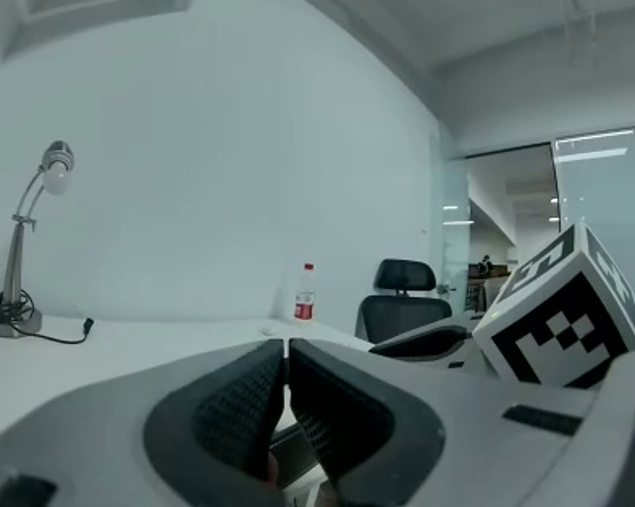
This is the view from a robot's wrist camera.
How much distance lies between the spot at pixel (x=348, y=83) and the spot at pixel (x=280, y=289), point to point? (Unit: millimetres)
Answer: 1135
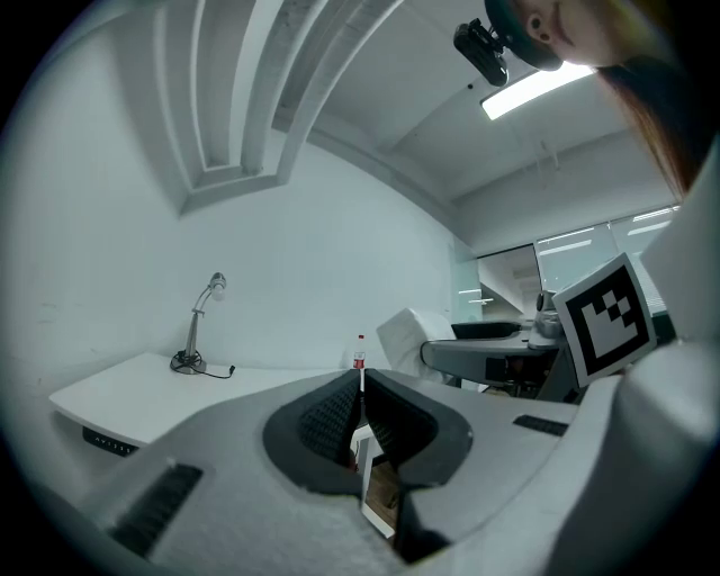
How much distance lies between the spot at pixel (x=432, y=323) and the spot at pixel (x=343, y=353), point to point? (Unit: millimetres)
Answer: 949
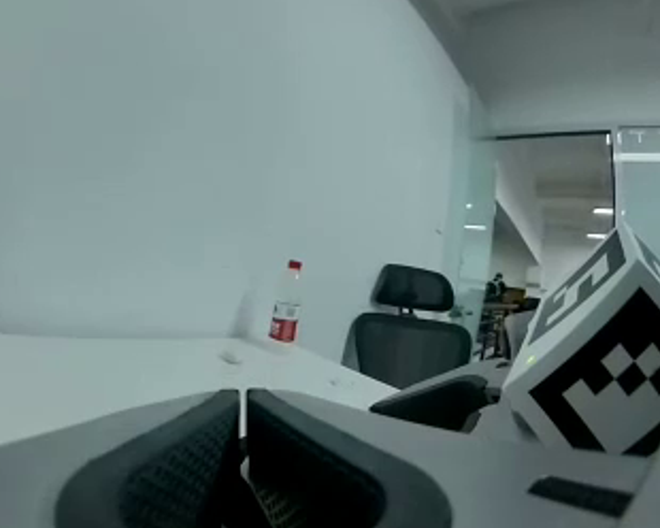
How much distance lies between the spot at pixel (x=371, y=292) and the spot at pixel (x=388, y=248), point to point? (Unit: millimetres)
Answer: 200
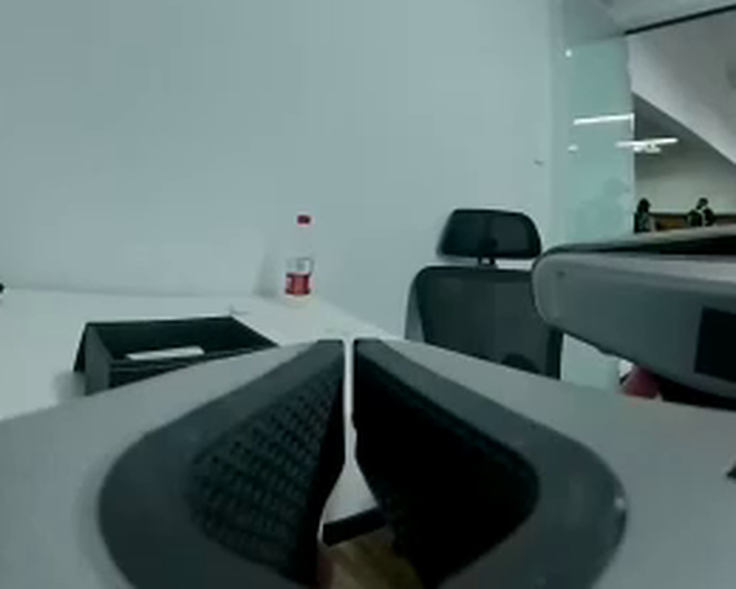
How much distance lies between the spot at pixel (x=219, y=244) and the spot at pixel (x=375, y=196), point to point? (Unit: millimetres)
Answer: 493
